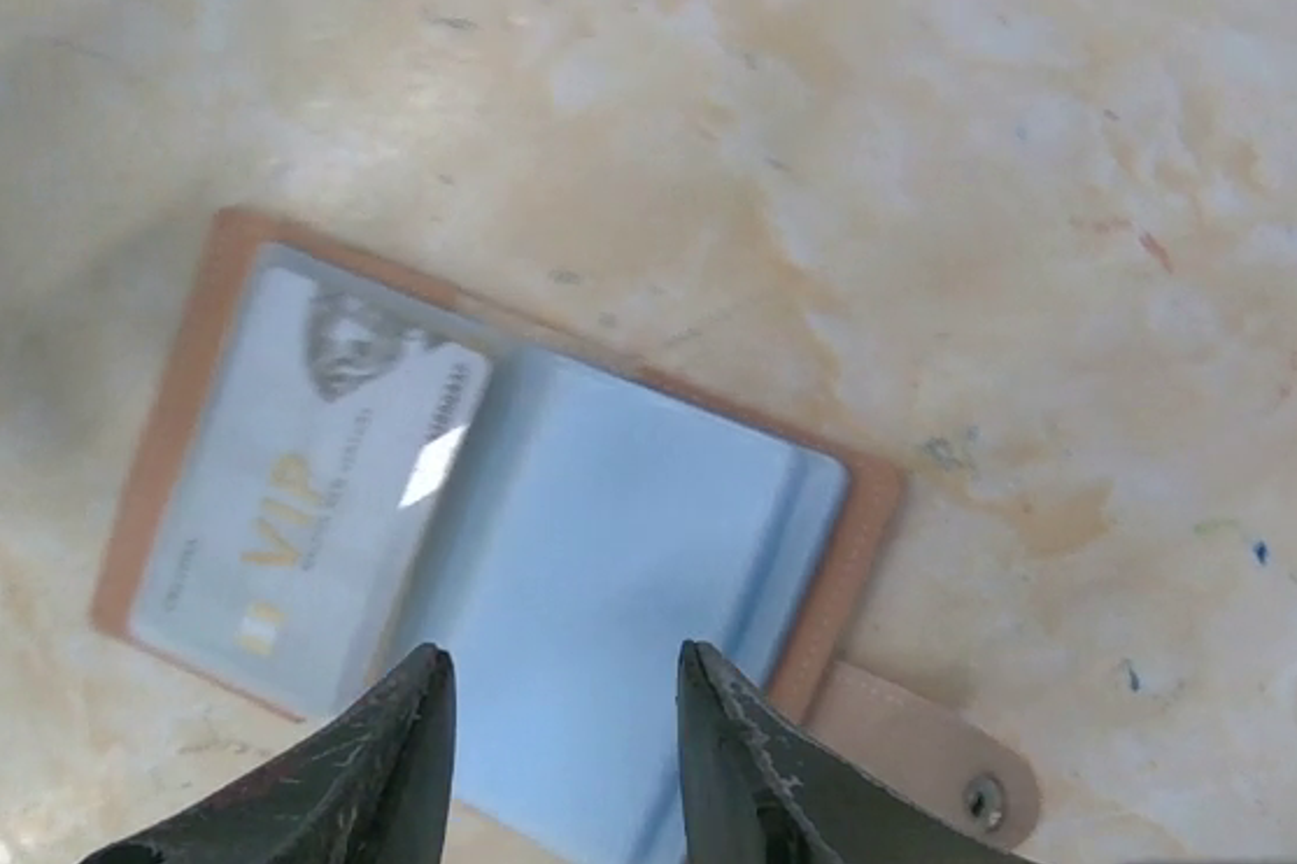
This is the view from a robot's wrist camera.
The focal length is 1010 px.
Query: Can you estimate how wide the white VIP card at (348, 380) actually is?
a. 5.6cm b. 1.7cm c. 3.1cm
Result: a. 5.6cm
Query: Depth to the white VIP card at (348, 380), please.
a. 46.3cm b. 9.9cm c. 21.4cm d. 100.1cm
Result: c. 21.4cm
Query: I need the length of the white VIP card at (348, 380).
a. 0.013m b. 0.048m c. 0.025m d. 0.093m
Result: d. 0.093m
